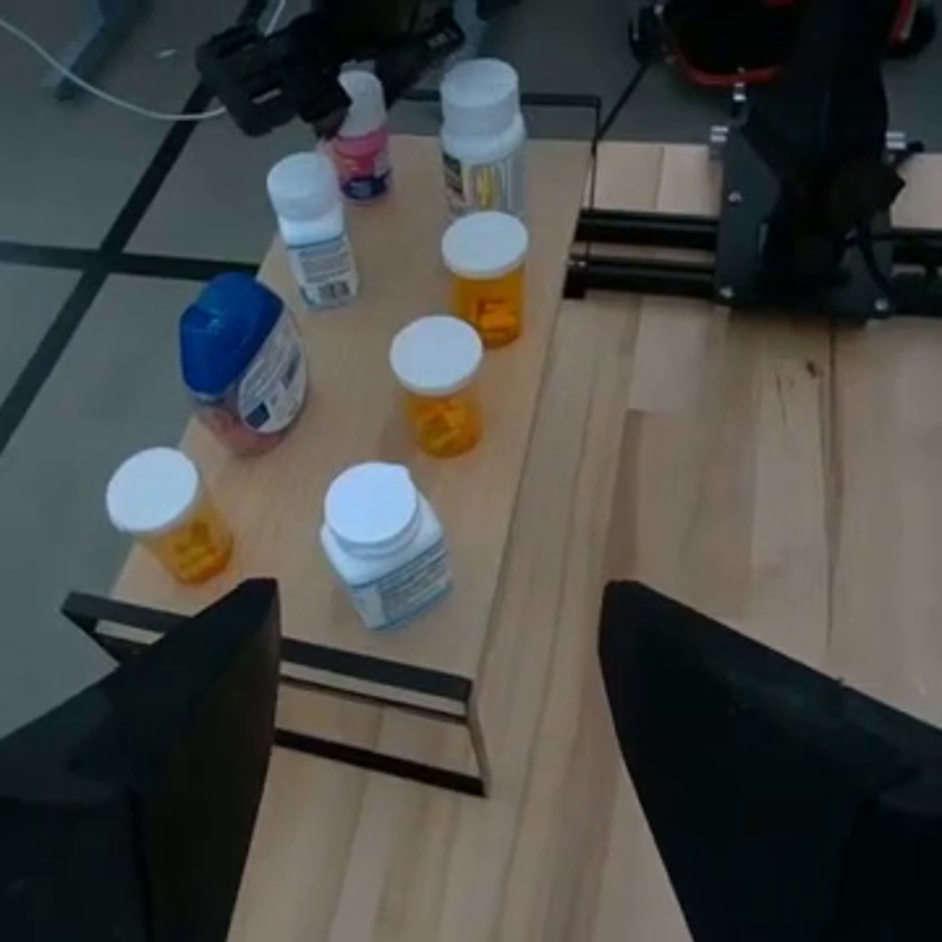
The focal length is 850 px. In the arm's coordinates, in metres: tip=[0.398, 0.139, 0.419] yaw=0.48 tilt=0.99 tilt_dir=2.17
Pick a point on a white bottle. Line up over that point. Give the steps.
White bottle: pixel (380, 535)
Spot straight below the gripper: below the image
Gap right in the image ≈ -0.043 m
Gap up in the image ≈ 0.135 m
Image right, in the arm's axes = (cos(yaw), sin(yaw)) = (cos(0.48), sin(0.48)) = (0.887, 0.462)
Image up, in the arm's axes = (-sin(yaw), cos(yaw)) = (-0.462, 0.887)
Move = gap right · image right + gap up · image up = -0.043 · (0.887, 0.462) + 0.135 · (-0.462, 0.887) = (-0.101, 0.100) m
New position = tip + move = (0.398, 0.139) + (-0.101, 0.100) = (0.297, 0.239) m
Length of the move = √((-0.101)² + 0.100²) = 0.142 m
Lined up to begin with (within 0.02 m)? 0.142 ≥ 0.02, so no
